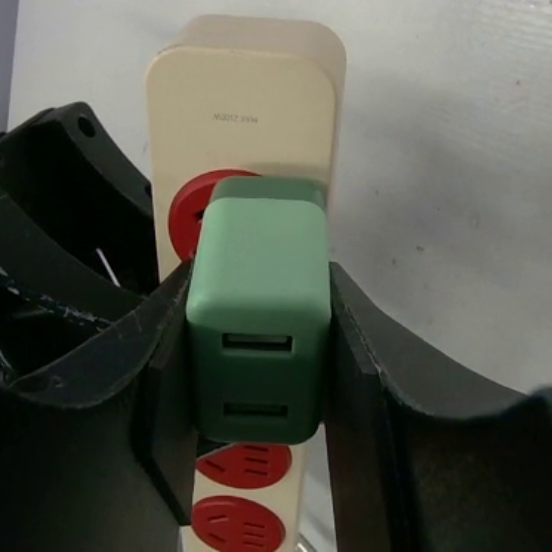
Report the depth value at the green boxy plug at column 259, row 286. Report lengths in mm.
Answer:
~109 mm
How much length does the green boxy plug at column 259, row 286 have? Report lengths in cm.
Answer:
~5.7 cm
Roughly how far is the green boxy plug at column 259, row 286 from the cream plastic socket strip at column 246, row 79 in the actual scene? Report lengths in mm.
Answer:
~46 mm
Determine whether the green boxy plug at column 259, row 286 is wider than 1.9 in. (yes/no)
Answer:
No
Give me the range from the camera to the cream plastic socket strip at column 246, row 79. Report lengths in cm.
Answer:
~12.7 cm
